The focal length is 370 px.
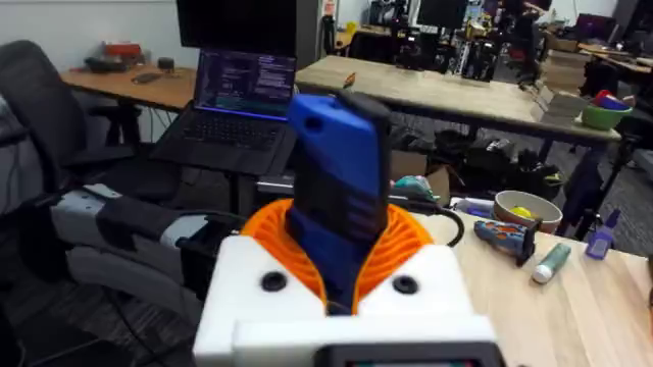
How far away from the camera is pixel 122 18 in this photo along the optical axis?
7.199 ft

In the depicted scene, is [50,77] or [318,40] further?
[318,40]

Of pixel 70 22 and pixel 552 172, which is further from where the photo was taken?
pixel 552 172

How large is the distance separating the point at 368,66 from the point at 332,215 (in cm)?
266.2

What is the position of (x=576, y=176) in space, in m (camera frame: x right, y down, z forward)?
(1.309, -0.006, 1.986)

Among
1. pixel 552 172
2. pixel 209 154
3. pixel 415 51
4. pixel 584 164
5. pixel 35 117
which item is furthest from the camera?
pixel 415 51

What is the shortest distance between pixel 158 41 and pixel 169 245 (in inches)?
98.28

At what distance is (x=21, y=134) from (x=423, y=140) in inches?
91.14

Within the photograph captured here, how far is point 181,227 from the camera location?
0.403 meters

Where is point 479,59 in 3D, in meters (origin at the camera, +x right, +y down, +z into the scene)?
(1.069, -0.857, 2.696)

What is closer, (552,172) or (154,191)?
(154,191)

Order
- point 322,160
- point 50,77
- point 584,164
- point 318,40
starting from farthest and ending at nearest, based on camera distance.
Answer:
point 318,40
point 584,164
point 50,77
point 322,160

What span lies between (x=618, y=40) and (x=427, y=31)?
2865 mm

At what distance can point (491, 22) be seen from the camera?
176.40 inches

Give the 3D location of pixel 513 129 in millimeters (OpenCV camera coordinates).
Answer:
(938, -247, 1917)

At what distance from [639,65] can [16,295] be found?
556.0cm

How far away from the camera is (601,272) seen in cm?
72.6

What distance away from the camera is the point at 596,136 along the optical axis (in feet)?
5.914

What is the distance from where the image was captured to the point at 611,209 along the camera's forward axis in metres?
2.545

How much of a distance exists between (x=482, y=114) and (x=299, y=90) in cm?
96.7

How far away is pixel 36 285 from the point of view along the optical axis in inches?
63.21

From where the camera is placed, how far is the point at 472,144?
2536 millimetres

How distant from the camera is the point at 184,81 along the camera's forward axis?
2048 mm
